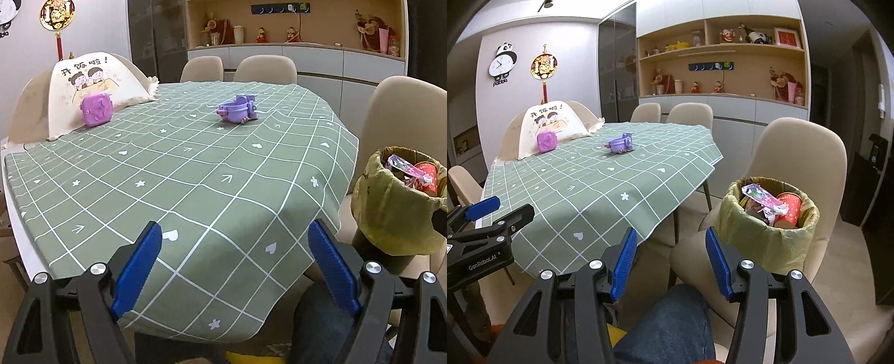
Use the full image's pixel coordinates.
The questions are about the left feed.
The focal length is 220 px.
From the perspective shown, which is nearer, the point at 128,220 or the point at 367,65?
the point at 128,220

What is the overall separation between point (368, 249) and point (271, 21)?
1.729 m

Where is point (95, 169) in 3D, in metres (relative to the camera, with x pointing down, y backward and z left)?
(-0.017, -0.303, 0.200)

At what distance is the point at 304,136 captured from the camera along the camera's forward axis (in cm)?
35.3

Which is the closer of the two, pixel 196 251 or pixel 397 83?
pixel 196 251

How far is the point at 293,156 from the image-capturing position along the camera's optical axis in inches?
11.55

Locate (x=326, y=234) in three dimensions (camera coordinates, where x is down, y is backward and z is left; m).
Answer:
(0.026, -0.096, -0.049)

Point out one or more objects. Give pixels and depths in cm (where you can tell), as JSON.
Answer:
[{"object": "red cup", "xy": [428, 179]}, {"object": "purple toy", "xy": [238, 110], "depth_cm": 39.2}, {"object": "table", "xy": [179, 169], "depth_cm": 28.6}, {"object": "trash bin", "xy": [403, 205], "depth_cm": 29.6}, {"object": "beige chair", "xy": [415, 111], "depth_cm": 48.7}, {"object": "cream cushion", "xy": [93, 82], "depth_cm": 56.5}]

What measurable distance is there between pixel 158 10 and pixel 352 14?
5.514 ft

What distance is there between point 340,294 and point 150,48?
92.80 inches

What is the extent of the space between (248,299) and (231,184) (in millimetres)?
129

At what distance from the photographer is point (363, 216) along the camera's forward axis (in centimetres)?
40.1

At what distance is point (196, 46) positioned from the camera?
1.666 m

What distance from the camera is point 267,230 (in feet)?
0.697

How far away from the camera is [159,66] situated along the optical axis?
6.186ft

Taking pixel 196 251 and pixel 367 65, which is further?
pixel 367 65

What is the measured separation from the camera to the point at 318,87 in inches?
49.40

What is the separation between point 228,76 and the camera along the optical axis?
60.49 inches
